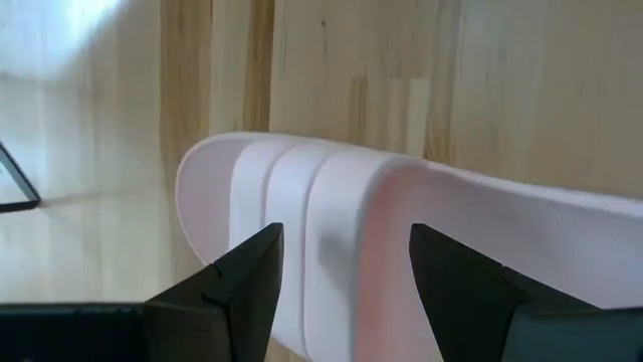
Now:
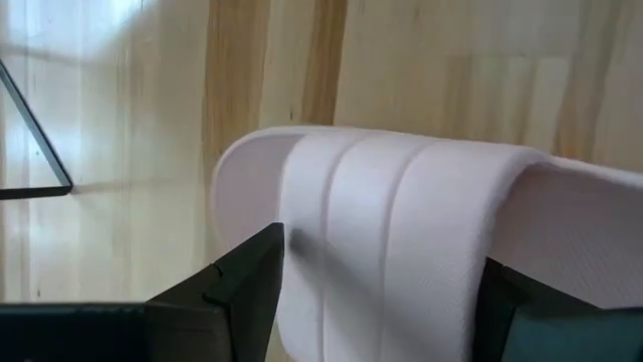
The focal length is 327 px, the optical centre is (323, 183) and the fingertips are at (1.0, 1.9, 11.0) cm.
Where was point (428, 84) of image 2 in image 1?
[336, 99]
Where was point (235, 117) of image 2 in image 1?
[189, 128]
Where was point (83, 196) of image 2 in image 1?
[52, 209]
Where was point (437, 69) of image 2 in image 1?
[342, 87]
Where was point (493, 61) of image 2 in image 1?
[379, 81]
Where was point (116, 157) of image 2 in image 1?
[81, 169]
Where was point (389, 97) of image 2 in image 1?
[309, 109]
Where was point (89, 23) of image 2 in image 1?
[48, 45]
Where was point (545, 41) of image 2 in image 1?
[413, 65]
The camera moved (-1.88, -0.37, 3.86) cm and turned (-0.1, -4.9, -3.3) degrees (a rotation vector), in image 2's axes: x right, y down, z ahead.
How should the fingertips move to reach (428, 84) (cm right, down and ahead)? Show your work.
In image 1: (336, 99)
Lens distortion: small
Without the rotation = (336, 99) rotated by (0.1, 4.9, 3.3) degrees = (369, 99)
Parallax in x = 369 - 428 = -59 px
Pixels from centre = 369 - 323 = 46 px
Depth = (focal length · move right - pixels from centre · move ahead) / parallax = (327 · (-1.88) - 46 · 3.86) / (-59) = (-614.76 - 177.56) / (-59) = -792.32 / (-59) = 13.4 cm
Right of the camera = (x - centre x) · depth / focal length = (428 - 323) · 13.4 / 327 = 4.3 cm
Down from the camera = (y - centre y) · depth / focal length = (84 - 183) · 13.4 / 327 = -4.1 cm
From the fingertips = (right, down, depth) - fingertips = (4.3, -4.1, 13.4) - (1.0, 1.9, 11.0) = (3.3, -6.0, 2.4) cm
Between the fingers? no
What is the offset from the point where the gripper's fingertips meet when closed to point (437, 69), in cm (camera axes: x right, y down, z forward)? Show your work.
In image 1: (342, 87)
Lens distortion: small
Without the rotation = (342, 87) rotated by (0.1, 4.9, 3.3) degrees = (376, 88)
Parallax in x = 376 - 437 = -61 px
Pixels from centre = 376 - 323 = 53 px
Depth = (focal length · move right - pixels from centre · move ahead) / parallax = (327 · (-1.88) - 53 · 3.86) / (-61) = (-614.76 - 204.58) / (-61) = -819.34 / (-61) = 13.4 cm
Right of the camera = (x - centre x) · depth / focal length = (437 - 323) · 13.4 / 327 = 4.7 cm
Down from the camera = (y - centre y) · depth / focal length = (69 - 183) · 13.4 / 327 = -4.7 cm
From the fingertips = (right, down, depth) - fingertips = (4.7, -4.7, 13.4) - (1.0, 1.9, 11.0) = (3.7, -6.6, 2.4) cm
Between the fingers? no
